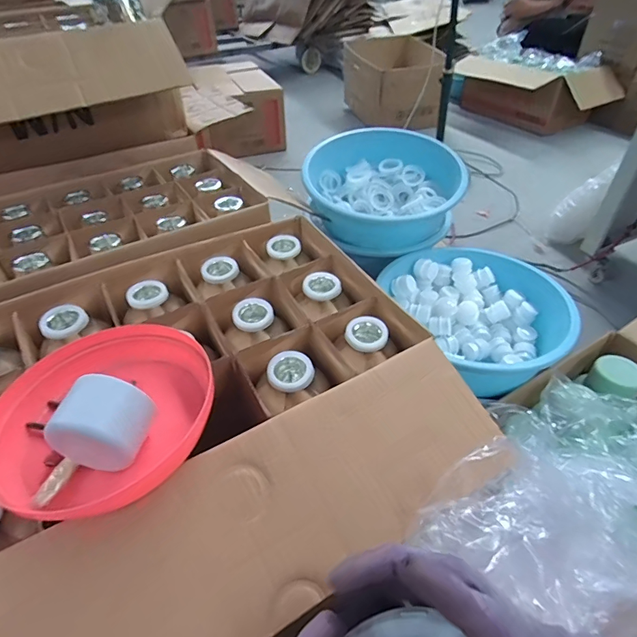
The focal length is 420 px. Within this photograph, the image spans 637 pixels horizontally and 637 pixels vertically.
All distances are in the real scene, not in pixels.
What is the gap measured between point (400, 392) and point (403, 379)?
0.018 m

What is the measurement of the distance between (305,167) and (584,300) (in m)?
1.052

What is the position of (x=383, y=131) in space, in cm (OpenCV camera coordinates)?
(16.1, -45.9, 103.2)

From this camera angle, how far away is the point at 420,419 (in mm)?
497

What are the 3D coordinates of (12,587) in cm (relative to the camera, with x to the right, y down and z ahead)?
(-26.9, 23.6, 36.9)

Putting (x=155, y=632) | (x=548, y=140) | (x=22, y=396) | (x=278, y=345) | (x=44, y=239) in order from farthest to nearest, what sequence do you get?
(x=548, y=140), (x=44, y=239), (x=278, y=345), (x=22, y=396), (x=155, y=632)

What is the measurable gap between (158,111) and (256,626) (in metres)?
1.034

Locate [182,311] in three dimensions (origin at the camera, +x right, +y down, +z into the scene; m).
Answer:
(-0.201, -0.010, 0.623)

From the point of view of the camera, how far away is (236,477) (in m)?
0.432

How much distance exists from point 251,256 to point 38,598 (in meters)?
0.505

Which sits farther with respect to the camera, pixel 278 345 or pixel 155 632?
pixel 278 345

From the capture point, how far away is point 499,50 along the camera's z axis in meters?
2.329

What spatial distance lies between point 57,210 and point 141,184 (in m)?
0.173

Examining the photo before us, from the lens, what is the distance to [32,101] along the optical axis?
0.792 metres

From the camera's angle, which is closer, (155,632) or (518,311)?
(155,632)

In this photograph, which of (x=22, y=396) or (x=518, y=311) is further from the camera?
(x=518, y=311)

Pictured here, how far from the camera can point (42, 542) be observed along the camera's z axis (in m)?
0.394

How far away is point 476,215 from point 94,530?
172.7cm

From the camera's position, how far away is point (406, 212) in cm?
95.3

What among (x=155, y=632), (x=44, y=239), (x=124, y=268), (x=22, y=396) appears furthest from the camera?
(x=44, y=239)

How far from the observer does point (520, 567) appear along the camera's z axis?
42.5 cm

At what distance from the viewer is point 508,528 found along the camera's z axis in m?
0.423

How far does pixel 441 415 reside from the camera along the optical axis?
50.5 centimetres
